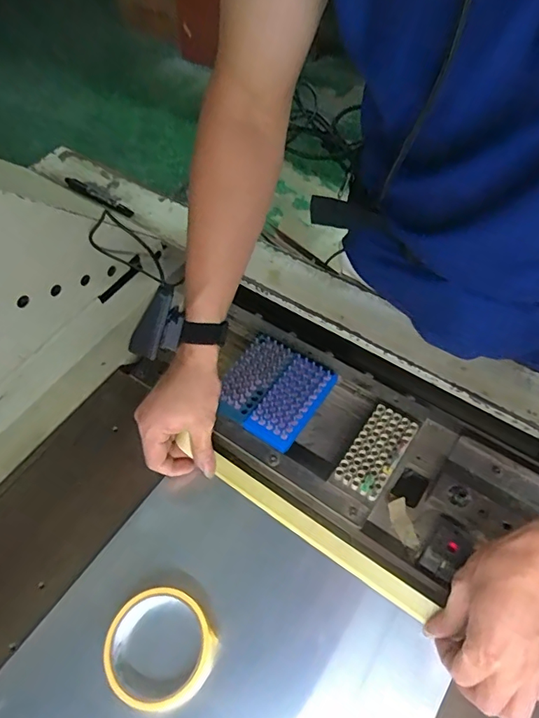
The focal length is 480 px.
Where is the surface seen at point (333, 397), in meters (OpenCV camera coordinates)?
(0.078, 0.047, 0.588)

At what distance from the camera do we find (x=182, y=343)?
0.470 m

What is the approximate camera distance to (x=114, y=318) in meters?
0.646

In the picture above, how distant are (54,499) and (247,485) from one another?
20.8 centimetres

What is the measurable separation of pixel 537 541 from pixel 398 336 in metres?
0.252

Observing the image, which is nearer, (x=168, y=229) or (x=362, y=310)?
(x=362, y=310)

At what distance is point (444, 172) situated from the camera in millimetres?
323

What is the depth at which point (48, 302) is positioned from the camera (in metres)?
0.543

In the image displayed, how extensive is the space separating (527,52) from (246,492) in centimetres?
43.3

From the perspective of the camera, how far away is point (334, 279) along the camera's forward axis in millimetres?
610

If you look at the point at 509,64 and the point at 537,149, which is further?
the point at 537,149

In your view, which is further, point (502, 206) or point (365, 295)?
point (365, 295)

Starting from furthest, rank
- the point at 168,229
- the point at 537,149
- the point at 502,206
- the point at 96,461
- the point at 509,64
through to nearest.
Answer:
the point at 168,229, the point at 96,461, the point at 502,206, the point at 537,149, the point at 509,64

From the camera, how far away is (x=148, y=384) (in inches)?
23.42

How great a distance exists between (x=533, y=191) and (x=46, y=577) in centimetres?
52.9

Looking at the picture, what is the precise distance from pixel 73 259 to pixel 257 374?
24.6cm

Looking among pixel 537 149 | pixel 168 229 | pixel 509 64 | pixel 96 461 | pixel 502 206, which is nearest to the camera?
pixel 509 64

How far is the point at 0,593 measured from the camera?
46.6cm

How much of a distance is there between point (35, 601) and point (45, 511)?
0.088 metres

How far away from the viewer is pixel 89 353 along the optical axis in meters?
0.631

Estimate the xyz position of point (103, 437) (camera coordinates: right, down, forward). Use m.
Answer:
(-0.192, 0.091, 0.559)

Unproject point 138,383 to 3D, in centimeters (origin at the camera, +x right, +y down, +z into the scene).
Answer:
(-16.2, 3.0, 59.6)

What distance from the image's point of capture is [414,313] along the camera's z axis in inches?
21.59
